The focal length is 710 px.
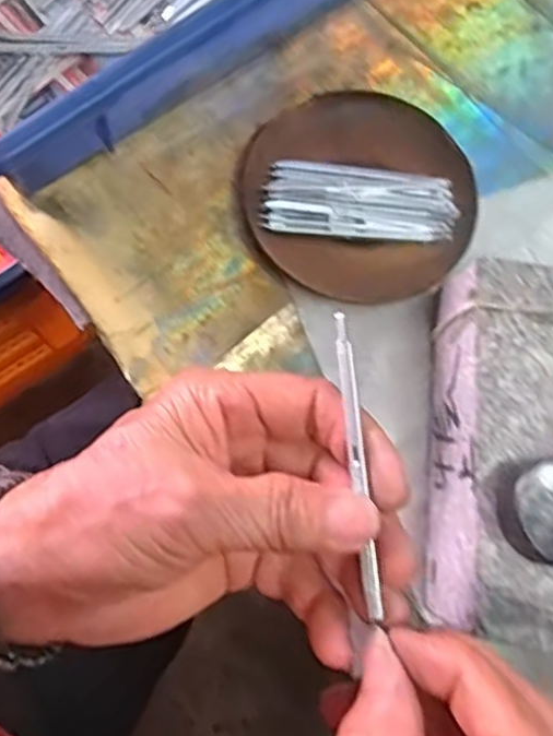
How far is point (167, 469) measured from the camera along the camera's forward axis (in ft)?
0.706

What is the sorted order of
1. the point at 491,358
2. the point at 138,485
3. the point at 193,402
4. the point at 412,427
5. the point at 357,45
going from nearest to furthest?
the point at 138,485 → the point at 193,402 → the point at 491,358 → the point at 412,427 → the point at 357,45

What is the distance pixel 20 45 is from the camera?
1.166ft

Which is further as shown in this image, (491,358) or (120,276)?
(120,276)

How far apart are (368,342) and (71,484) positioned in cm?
18.4

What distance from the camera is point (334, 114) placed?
1.197 ft

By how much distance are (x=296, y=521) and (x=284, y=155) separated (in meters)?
0.209

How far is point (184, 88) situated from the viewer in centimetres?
35.6

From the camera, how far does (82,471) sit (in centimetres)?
22.0

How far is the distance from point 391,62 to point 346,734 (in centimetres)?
32.7

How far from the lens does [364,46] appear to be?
39.0 cm

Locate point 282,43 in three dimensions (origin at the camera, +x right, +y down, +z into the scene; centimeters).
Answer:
(0.3, -18.5, 38.2)

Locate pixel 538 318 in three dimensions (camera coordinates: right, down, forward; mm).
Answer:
(108, -23, 306)

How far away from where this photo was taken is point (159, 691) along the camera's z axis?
18.46 inches

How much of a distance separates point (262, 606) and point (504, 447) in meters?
0.245

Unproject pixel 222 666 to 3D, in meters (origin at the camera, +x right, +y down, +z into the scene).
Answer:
(-0.036, 0.180, 0.476)

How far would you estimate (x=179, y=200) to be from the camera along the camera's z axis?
364 mm

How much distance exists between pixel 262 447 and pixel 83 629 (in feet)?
0.259

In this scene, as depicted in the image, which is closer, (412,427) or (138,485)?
(138,485)

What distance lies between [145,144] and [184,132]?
22mm

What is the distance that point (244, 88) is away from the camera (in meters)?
0.380

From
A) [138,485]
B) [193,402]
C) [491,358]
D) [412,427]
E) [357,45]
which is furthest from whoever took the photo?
[357,45]
